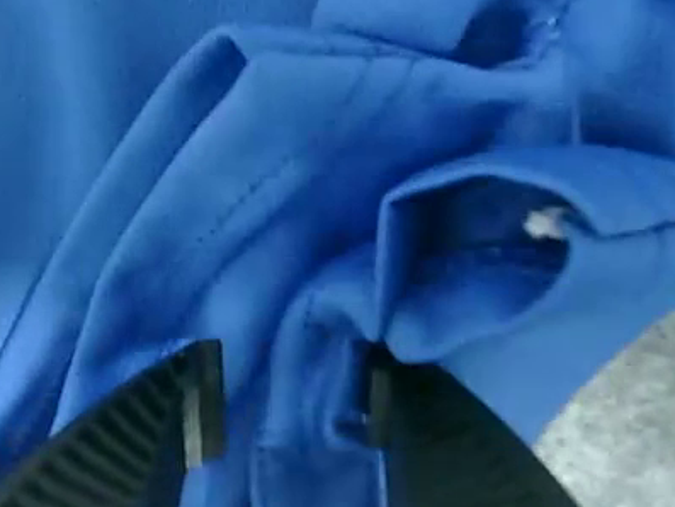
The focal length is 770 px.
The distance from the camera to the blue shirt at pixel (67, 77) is 12 centimetres.
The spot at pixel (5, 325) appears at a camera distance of 13 centimetres.
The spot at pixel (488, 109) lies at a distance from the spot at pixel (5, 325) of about 9 centimetres.
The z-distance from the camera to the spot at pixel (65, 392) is 13 centimetres.
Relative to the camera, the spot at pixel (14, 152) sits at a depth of 12 centimetres.
